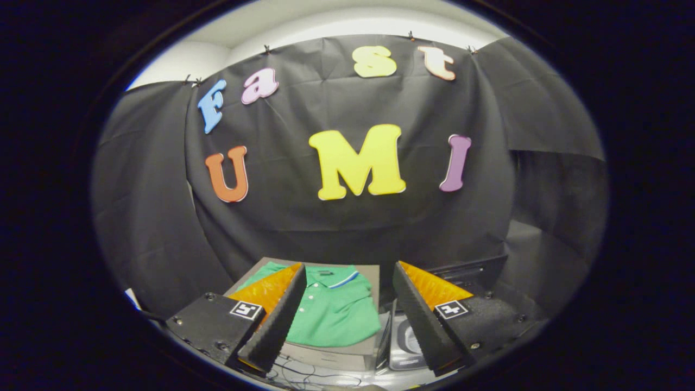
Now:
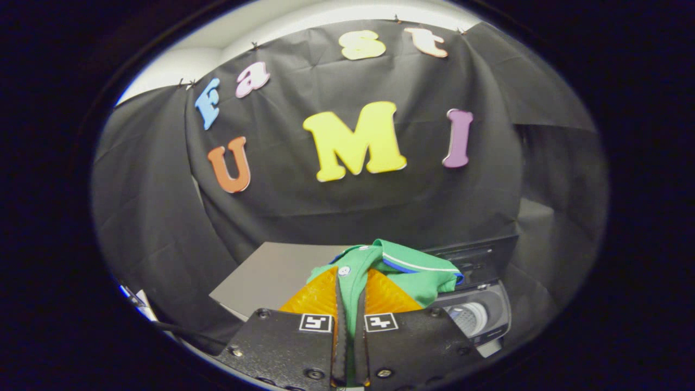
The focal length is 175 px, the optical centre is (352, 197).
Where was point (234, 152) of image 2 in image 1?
[233, 161]
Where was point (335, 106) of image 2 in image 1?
[342, 124]
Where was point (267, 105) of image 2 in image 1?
[273, 116]
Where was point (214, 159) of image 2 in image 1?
[211, 166]
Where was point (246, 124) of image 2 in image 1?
[249, 133]
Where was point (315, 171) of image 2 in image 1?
[317, 189]
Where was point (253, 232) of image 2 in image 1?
[246, 243]
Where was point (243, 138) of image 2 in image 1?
[244, 147]
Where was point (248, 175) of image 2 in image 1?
[246, 186]
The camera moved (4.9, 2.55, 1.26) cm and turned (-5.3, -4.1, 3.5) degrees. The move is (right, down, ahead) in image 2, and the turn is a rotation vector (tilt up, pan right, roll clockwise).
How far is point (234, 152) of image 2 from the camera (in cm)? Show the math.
In image 1: (233, 161)
Lens distortion: too large to triangulate
Depth by eye ≈ 69.6 cm
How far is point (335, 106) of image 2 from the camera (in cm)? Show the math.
In image 1: (342, 124)
Lens distortion: too large to triangulate
Depth by eye ≈ 57.4 cm
